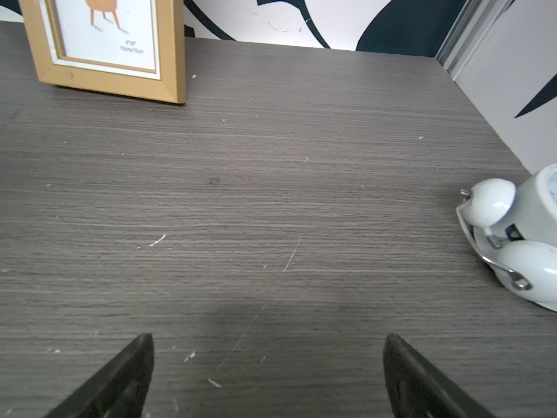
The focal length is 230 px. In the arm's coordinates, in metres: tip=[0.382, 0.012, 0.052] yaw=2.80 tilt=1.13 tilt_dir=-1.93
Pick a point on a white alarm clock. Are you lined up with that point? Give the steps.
White alarm clock: at (543, 234)
Where the gripper would land if lowered vertically: (270, 359)
Offset right in the image ≈ 0.159 m
Offset up in the image ≈ 0.058 m
Image right, in the arm's axes = (cos(yaw), sin(yaw)) = (cos(2.80), sin(2.80)) = (-0.942, 0.335)
Image up, in the arm's axes = (-sin(yaw), cos(yaw)) = (-0.335, -0.942)
Move = offset right * image right + offset up * image up = 0.159 * (-0.942, 0.335) + 0.058 * (-0.335, -0.942) = (-0.169, -0.001) m
New position = tip + move = (0.382, 0.012) + (-0.169, -0.001) = (0.213, 0.011) m
Length of the move = sqrt((-0.169)^2 + (-0.001)^2) = 0.169 m
Lined up (within 0.02 m)? 0.169 >= 0.02, so no
